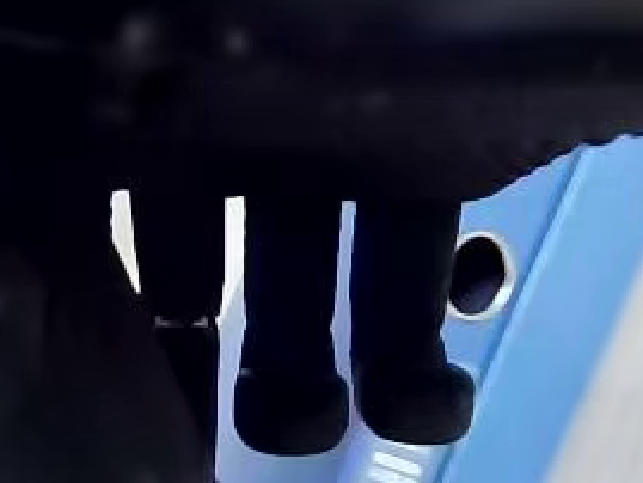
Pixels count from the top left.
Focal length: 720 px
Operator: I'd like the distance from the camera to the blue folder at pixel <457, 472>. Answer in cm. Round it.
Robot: The camera sees the blue folder at pixel <457, 472> at a depth of 21cm.
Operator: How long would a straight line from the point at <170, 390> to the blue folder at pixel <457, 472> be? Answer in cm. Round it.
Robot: The actual distance between the point at <170, 390> and the blue folder at pixel <457, 472> is close to 16cm.
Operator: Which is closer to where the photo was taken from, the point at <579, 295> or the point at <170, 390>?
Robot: The point at <579, 295> and the point at <170, 390> differ in depth, and the closer of them is the point at <170, 390>.
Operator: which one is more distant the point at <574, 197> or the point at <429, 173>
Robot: Seen from the camera, of the point at <574, 197> and the point at <429, 173> the further one is the point at <574, 197>.
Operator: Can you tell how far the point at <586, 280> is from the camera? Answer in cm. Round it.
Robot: Looking through the camera, the point at <586, 280> is about 22cm away.
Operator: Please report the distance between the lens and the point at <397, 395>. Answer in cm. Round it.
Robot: The depth at the point at <397, 395> is 12cm.
